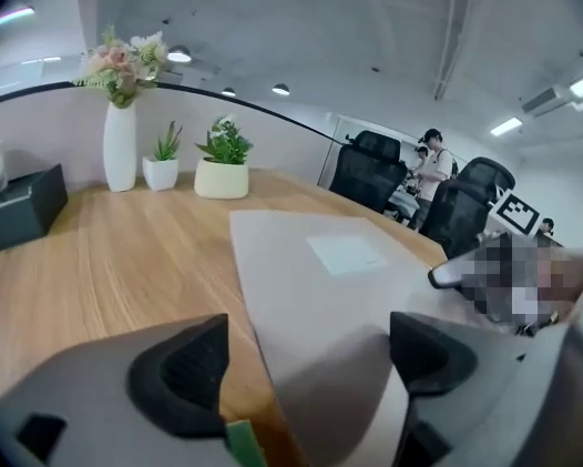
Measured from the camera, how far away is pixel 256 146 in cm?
63.2

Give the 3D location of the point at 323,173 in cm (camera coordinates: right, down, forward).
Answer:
(24.2, -47.3, 125.2)

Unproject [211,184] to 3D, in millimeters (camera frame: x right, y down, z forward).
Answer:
(-170, -102, 332)

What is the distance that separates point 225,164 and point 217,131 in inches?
2.69

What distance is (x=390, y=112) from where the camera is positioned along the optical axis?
11.290 feet

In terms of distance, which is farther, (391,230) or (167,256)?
(391,230)

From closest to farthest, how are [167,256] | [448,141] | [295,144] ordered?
[167,256]
[295,144]
[448,141]

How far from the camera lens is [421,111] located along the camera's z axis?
2.985 metres

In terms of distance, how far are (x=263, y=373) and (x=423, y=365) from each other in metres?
0.114

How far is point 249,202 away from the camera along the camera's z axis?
0.377 m

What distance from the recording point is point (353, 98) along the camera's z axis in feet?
12.123

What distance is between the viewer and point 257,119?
564mm

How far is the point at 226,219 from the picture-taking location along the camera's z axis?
29.2cm

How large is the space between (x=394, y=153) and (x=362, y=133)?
26.7 cm

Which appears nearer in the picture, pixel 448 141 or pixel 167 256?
pixel 167 256

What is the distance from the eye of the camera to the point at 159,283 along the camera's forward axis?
15.1 centimetres

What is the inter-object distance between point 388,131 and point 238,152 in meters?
5.277

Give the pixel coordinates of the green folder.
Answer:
[245,452]
